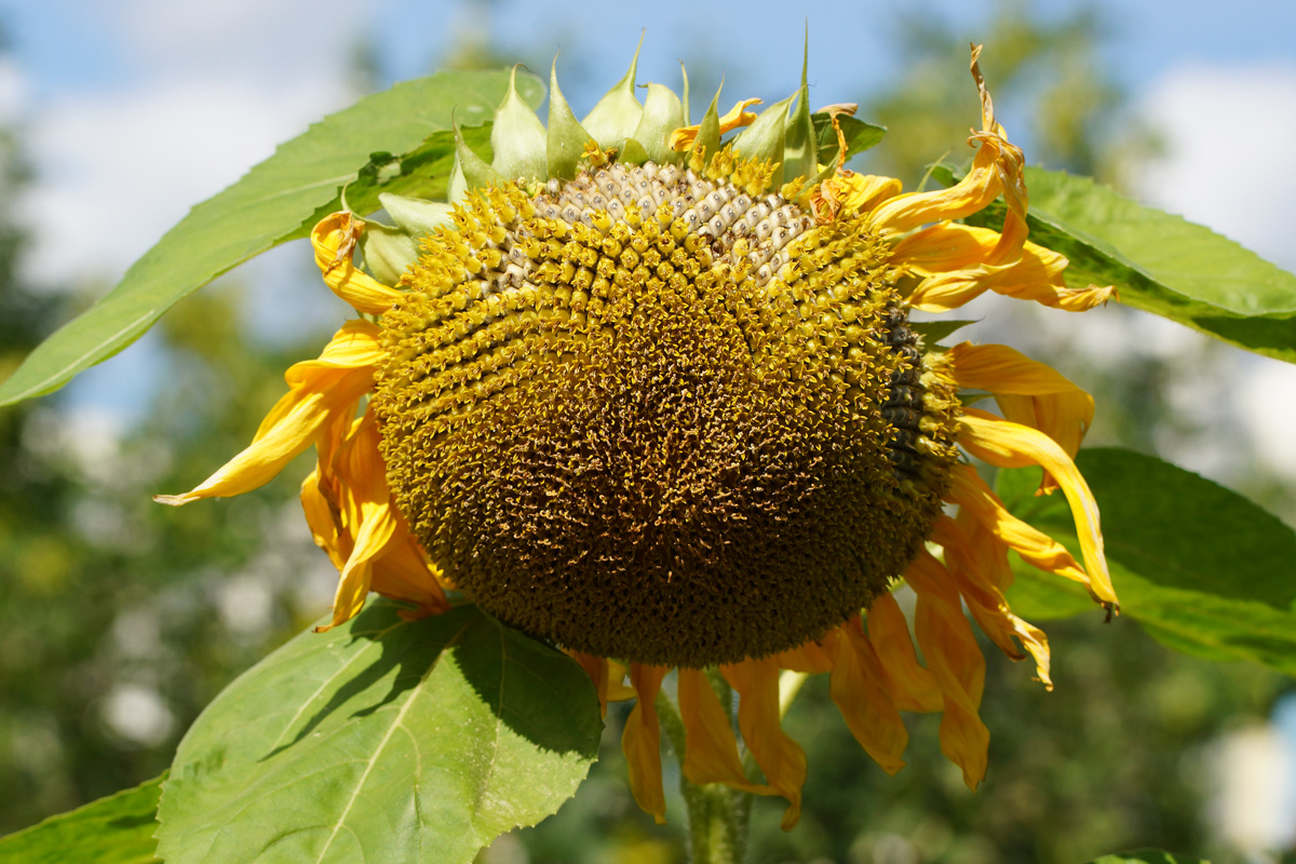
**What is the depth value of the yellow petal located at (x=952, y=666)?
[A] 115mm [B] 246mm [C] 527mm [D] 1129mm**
[C] 527mm

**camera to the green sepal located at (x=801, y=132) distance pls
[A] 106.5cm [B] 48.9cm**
[B] 48.9cm

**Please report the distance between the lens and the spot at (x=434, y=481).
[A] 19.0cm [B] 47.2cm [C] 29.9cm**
[B] 47.2cm

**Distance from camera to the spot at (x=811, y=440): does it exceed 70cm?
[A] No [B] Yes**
[A] No

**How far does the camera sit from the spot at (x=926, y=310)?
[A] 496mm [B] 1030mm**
[A] 496mm

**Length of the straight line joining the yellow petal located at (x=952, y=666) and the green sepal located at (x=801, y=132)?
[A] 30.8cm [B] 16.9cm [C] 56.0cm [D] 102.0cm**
[B] 16.9cm

